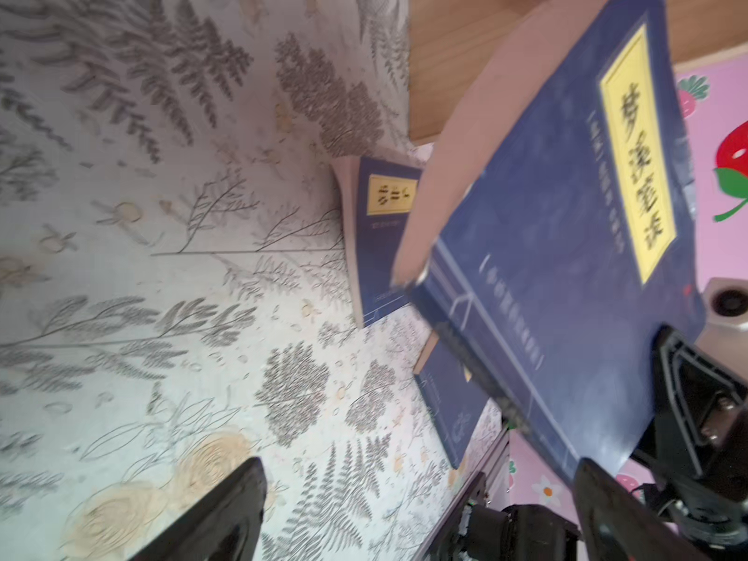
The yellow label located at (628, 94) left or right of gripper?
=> right
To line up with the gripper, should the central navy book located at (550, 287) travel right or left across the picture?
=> left
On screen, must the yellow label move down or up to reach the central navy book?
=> down
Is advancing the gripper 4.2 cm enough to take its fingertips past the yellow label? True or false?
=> False.
